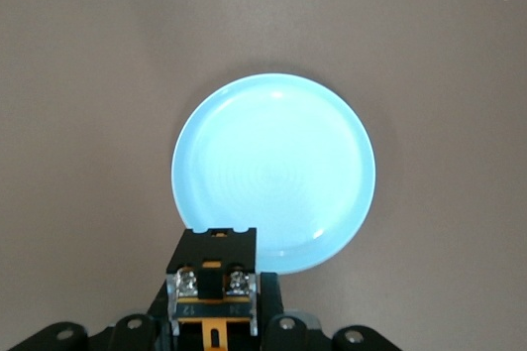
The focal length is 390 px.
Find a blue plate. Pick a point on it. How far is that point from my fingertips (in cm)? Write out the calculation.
Where the fingertips would meet: pixel (221, 307), depth: about 16.4 cm
Blue plate: pixel (274, 158), depth: about 36.5 cm
Forward = object depth - fingertip depth = 36.5 - 16.4 = 20.1 cm
Right of the fingertips: about 3.8 cm
Down from the fingertips: about -6.6 cm
Distance = sqrt(forward^2 + right^2 + down^2) = sqrt(20.1^2 + 3.8^2 + (-6.6)^2) = 21.5 cm
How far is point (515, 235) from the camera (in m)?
0.372
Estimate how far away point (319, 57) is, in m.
0.353
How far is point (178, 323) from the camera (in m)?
0.126
